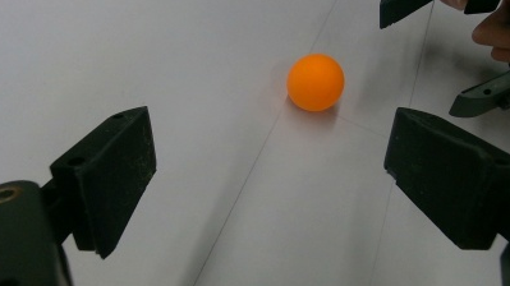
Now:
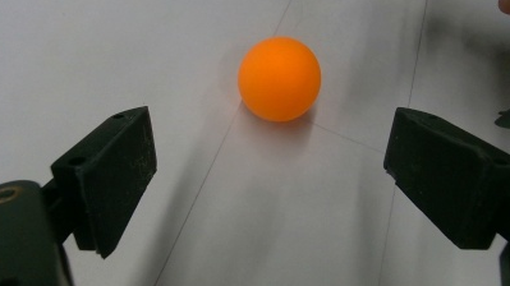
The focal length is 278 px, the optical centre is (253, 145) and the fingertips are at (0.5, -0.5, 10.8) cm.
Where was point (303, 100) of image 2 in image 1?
[331, 97]
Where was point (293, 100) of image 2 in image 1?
[325, 94]
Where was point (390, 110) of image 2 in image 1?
[393, 109]
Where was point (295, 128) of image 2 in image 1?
[325, 117]
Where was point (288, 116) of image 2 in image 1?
[320, 107]
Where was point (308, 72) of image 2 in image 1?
[335, 78]
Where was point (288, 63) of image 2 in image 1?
[321, 71]
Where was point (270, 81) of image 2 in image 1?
[311, 81]
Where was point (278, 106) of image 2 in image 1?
[315, 98]
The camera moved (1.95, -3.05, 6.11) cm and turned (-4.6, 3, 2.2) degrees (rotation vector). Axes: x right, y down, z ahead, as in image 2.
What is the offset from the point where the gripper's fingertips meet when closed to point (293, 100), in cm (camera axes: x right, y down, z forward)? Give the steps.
Match in image 1: (325, 94)
Lens distortion: small
Corrected for the turn = (325, 94) rotated by (4.6, -3, -2.2) degrees = (308, 69)
Parallax in y = 69 - 100 = -31 px
Pixels from centre = 69 - 145 = -76 px
Depth = (focal length · move down - pixels from centre · move ahead) / parallax = (278 · (-3.05) - (-76) · 6.11) / (-31) = (-847.9 - (-464.36)) / (-31) = -383.54 / (-31) = 12.4 cm
Right of the camera = (x - centre x) · depth / focal length = (293 - 253) · 12.4 / 278 = 1.8 cm
Down from the camera = (y - centre y) · depth / focal length = (100 - 145) · 12.4 / 278 = -2.0 cm
From the fingertips = (right, down, depth) - fingertips = (1.8, -2.0, 12.4) - (0.5, -0.5, 10.8) = (1.3, -1.5, 1.6) cm
Is that point where the fingertips would close? no
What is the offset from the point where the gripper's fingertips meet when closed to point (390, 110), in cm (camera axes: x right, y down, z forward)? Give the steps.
Match in image 1: (393, 109)
Lens distortion: small
Corrected for the turn = (393, 109) rotated by (4.6, -3, -2.2) degrees = (375, 82)
Parallax in y = 82 - 110 = -28 px
Pixels from centre = 82 - 145 = -63 px
Depth = (focal length · move down - pixels from centre · move ahead) / parallax = (278 · (-3.05) - (-63) · 6.11) / (-28) = (-847.9 - (-384.93)) / (-28) = -462.97 / (-28) = 16.5 cm
Right of the camera = (x - centre x) · depth / focal length = (390 - 253) · 16.5 / 278 = 8.1 cm
Down from the camera = (y - centre y) · depth / focal length = (110 - 145) · 16.5 / 278 = -2.1 cm
From the fingertips = (right, down, depth) - fingertips = (8.1, -2.1, 16.5) - (0.5, -0.5, 10.8) = (7.6, -1.6, 5.7) cm
Is that point where the fingertips would close? no
